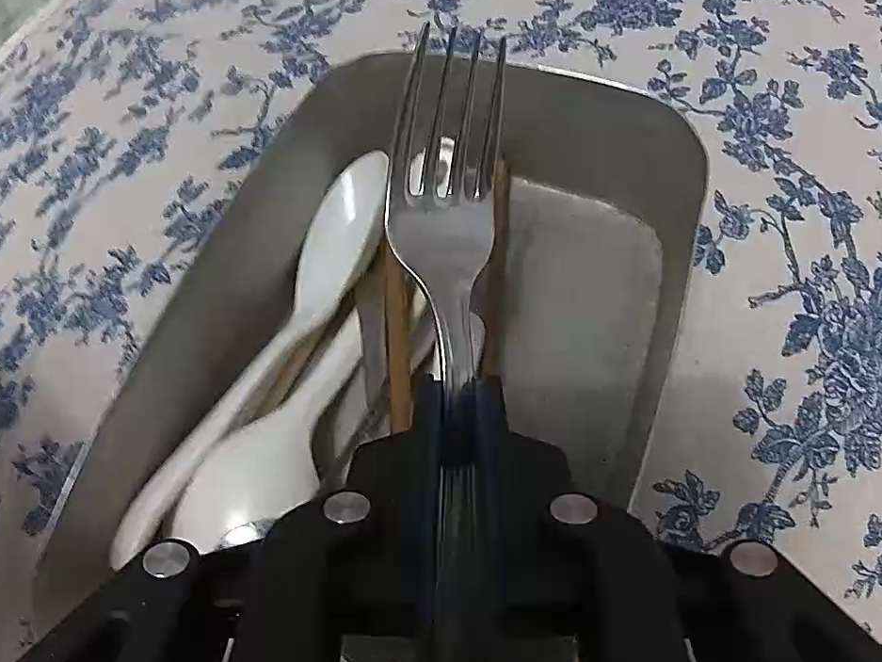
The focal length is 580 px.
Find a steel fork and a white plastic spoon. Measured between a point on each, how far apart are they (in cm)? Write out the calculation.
Steel fork: pixel (438, 227), depth ≈ 14.6 cm
White plastic spoon: pixel (344, 232), depth ≈ 18.3 cm
Difference across the image ≈ 3.1 cm
Depth difference = 18.3 − 14.6 = 3.7 cm
Total distance = √(difference across the image² + depth difference²) = √(3.1² + 3.7²) = 4.8 cm
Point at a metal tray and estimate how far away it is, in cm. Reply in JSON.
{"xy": [610, 172], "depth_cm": 18.7}
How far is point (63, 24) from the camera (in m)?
0.364
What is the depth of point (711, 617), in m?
0.063
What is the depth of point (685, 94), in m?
0.232
